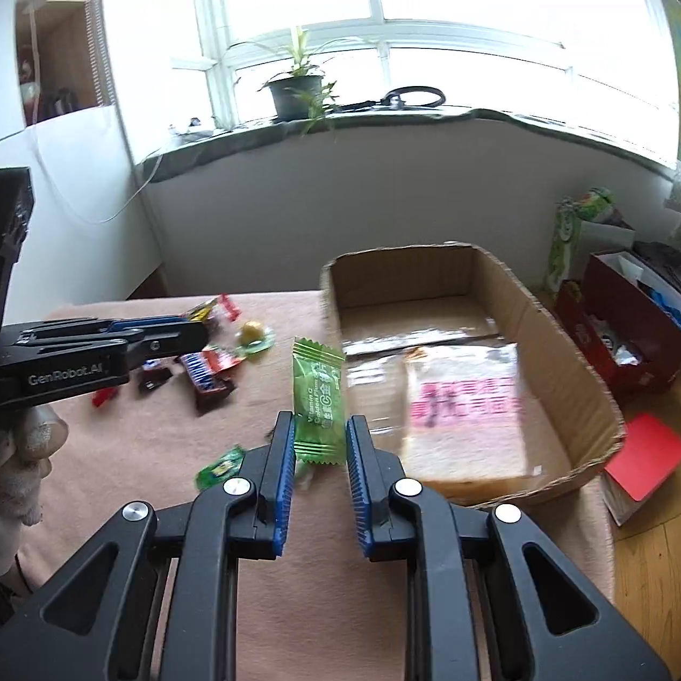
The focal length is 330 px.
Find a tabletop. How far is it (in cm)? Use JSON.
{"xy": [262, 565], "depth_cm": 16.9}
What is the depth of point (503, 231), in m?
0.70
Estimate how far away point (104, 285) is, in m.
0.70
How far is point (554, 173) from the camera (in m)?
0.57
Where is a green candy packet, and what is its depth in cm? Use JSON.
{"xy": [319, 398], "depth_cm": 12.6}
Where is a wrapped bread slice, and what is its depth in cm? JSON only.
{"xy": [466, 409], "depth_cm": 18.9}
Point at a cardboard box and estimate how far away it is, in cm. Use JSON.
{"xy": [579, 371], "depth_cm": 17.7}
